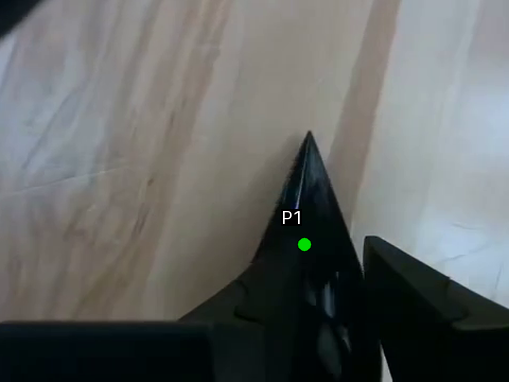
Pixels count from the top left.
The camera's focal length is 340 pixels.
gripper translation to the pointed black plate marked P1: left 0.9cm; up 0.7cm; back 0.6cm
